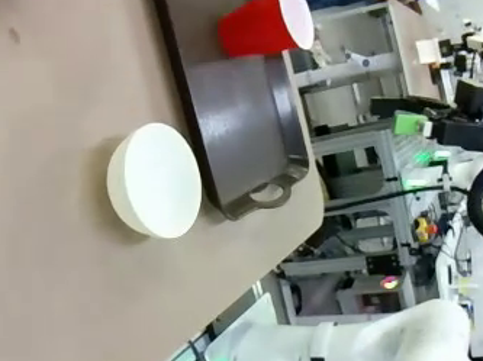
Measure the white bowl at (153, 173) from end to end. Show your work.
Actual size: about 12.0 cm
Edge pixels: (153, 123), (153, 235)
Size in the image = 235 - 123 = 112 px
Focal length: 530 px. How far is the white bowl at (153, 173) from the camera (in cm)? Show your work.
Depth = focal length * actual size / size in the image = 530 * 12.0 / 112 = 56.8 cm
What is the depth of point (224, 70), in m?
0.733
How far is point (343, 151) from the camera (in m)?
2.744
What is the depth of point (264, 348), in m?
0.943
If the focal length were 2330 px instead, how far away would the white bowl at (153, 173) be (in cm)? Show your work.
Depth = focal length * actual size / size in the image = 2330 * 12.0 / 112 = 249.6 cm
